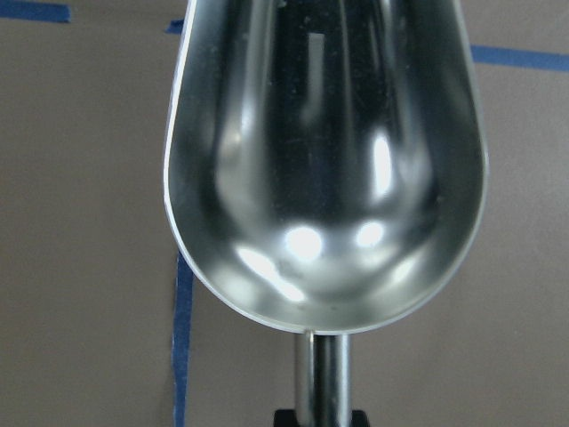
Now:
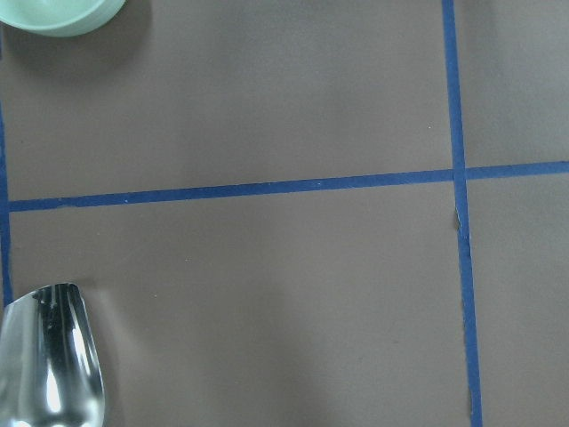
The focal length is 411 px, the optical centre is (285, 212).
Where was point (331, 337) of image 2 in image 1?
out of view
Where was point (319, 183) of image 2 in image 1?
out of view
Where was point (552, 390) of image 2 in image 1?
out of view
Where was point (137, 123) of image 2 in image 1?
out of view
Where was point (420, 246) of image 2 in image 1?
out of view
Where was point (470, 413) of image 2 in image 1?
out of view
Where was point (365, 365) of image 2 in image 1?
out of view
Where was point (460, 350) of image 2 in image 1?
out of view
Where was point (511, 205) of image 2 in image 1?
out of view
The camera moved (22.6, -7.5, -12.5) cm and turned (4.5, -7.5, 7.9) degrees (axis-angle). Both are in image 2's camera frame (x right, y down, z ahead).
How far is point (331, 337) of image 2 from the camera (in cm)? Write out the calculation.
Match in image 1: out of view, so can't triangulate
Depth ~ 35.4 cm
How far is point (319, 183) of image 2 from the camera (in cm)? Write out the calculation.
Match in image 1: out of view, so can't triangulate
Depth ~ 35.4 cm
